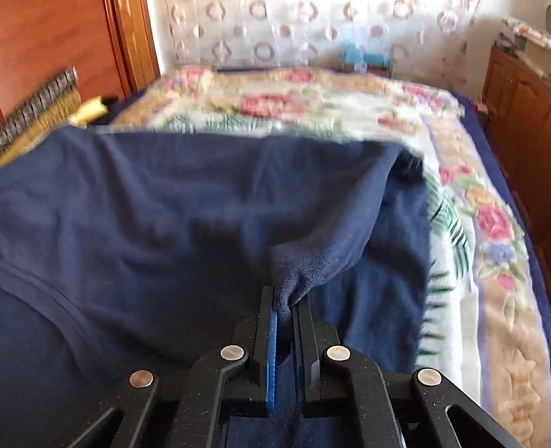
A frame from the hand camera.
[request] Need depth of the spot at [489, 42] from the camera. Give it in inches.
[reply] 47.0 inches
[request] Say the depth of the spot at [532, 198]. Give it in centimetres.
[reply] 94.1 centimetres
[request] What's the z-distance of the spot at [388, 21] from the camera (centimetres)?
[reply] 137.8 centimetres
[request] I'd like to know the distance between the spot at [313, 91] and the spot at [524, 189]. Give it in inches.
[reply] 42.5 inches
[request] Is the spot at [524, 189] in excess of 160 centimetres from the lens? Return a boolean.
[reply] False
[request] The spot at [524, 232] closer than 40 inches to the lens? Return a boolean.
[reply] True
